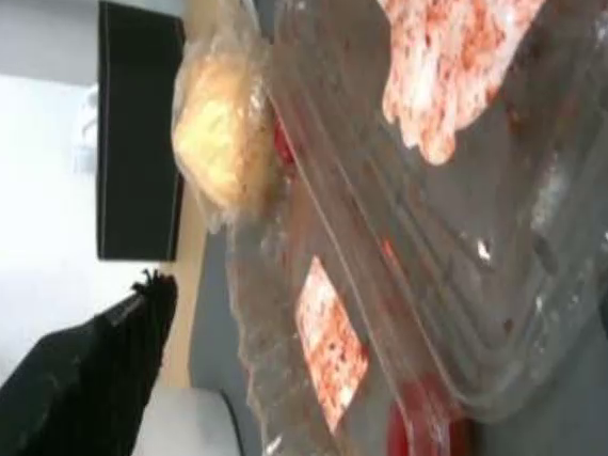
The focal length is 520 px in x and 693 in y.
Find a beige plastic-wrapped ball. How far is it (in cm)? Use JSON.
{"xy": [223, 125], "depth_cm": 29.8}
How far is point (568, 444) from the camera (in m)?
0.137
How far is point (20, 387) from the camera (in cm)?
8.3
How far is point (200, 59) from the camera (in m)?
0.309
